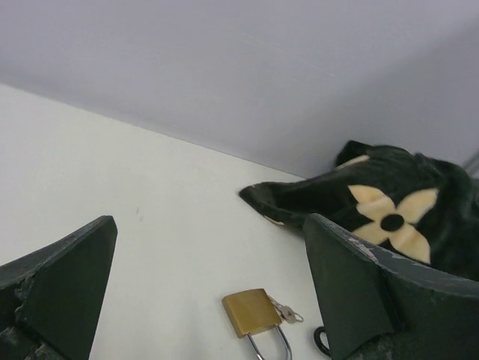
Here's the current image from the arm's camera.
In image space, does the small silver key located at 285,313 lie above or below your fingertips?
Below
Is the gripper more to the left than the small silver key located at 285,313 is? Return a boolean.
True
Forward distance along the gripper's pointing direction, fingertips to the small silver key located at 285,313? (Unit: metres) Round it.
About 0.06 m
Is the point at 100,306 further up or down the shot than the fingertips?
Down
